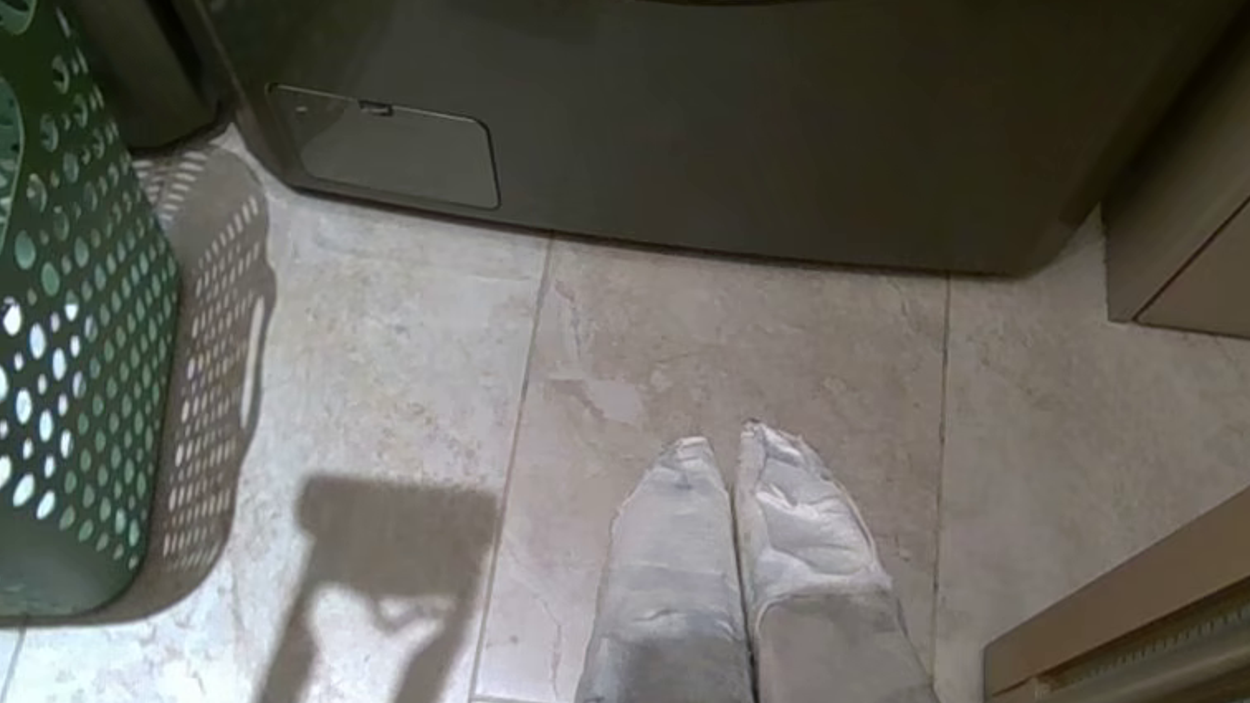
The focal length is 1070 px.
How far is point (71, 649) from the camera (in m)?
0.763
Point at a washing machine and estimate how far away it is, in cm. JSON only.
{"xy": [814, 86], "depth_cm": 66.3}
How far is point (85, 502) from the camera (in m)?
0.677
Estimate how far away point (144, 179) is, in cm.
88.0
